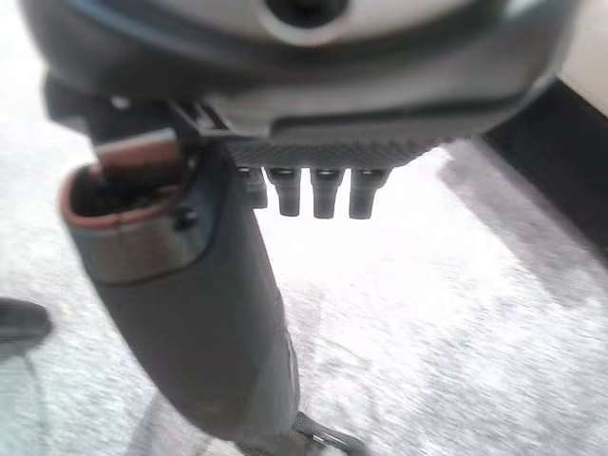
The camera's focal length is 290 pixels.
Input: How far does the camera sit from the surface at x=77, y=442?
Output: 15 inches
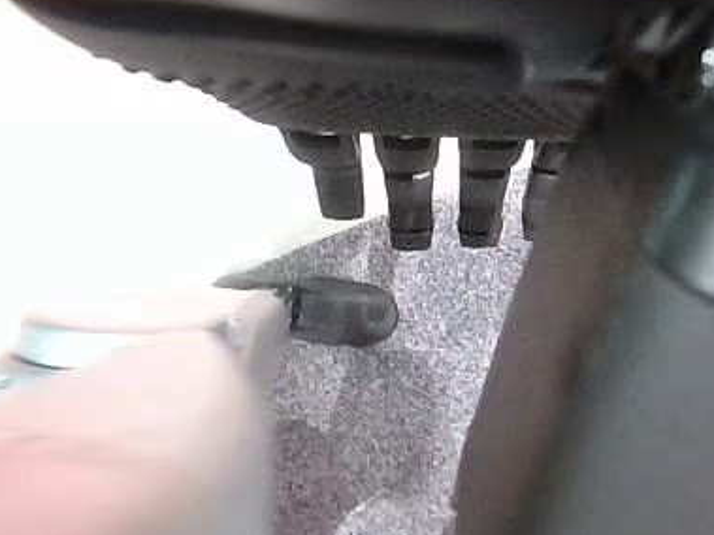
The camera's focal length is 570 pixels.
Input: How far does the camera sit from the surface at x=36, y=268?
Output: 24 inches
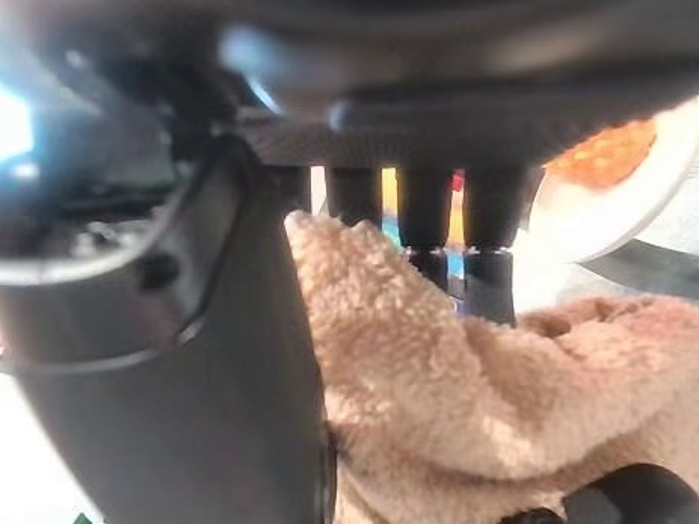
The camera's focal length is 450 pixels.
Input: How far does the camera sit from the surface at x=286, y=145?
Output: 3 inches
